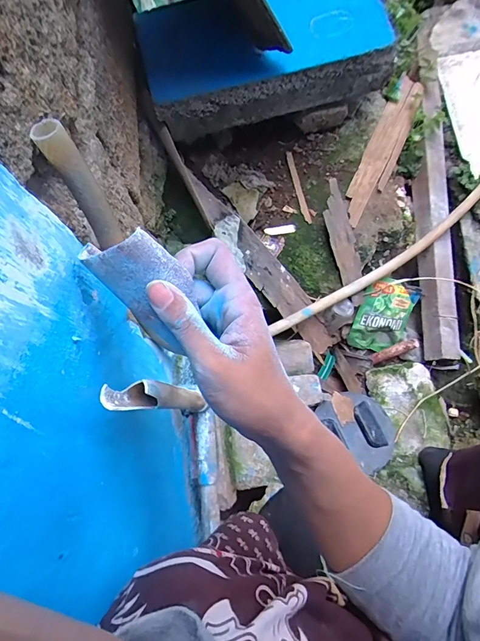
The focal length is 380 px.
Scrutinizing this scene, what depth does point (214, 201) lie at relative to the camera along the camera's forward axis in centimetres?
68.0

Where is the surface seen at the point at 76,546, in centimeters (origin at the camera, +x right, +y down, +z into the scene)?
(-9.3, 12.9, 21.5)

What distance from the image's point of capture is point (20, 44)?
25.6cm

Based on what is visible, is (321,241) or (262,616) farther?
(321,241)

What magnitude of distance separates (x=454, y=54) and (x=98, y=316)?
0.954 metres

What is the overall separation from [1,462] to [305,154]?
707mm

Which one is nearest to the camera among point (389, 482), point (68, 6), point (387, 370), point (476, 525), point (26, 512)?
point (26, 512)

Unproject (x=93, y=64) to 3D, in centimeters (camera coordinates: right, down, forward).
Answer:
(-16.3, -28.3, 41.8)

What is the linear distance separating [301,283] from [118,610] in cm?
55.5

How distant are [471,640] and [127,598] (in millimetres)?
232

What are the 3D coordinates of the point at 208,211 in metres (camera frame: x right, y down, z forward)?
(-0.056, -0.192, 0.668)

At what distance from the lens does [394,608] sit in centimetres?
27.6

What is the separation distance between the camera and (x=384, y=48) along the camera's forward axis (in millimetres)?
591

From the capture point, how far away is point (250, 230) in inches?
26.53

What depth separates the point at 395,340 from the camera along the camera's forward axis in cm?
72.6

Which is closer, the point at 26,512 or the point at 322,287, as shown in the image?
the point at 26,512

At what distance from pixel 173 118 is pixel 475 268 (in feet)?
1.988

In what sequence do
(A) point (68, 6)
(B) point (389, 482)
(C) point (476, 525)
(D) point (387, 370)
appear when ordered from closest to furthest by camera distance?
(A) point (68, 6)
(C) point (476, 525)
(B) point (389, 482)
(D) point (387, 370)

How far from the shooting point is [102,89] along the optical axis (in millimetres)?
434

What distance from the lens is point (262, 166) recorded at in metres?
0.720

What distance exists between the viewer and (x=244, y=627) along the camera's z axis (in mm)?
184

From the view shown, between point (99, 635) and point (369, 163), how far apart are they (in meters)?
0.757

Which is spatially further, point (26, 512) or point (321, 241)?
point (321, 241)
